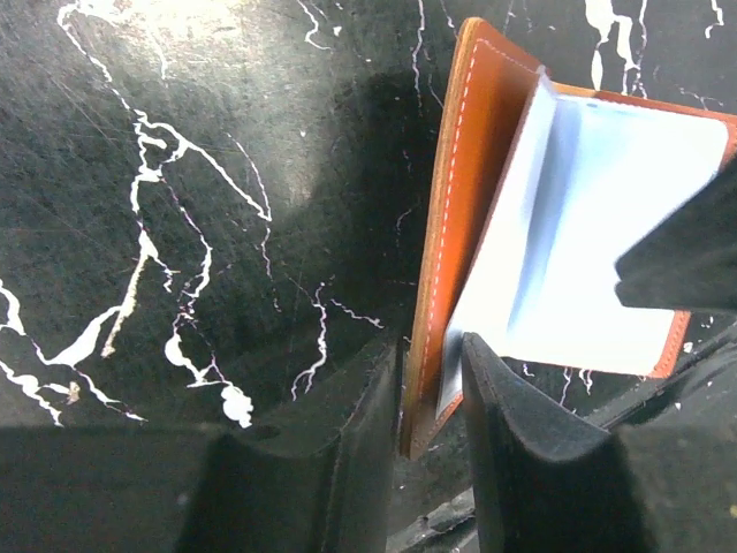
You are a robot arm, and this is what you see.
Identify whether the brown card holder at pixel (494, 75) is left or right of the gripper in the image. Answer: Right, that's it.
How far past the fingertips, in the pointing direction, is the brown card holder, in centimetres? Answer: Looks like 2.8 cm.
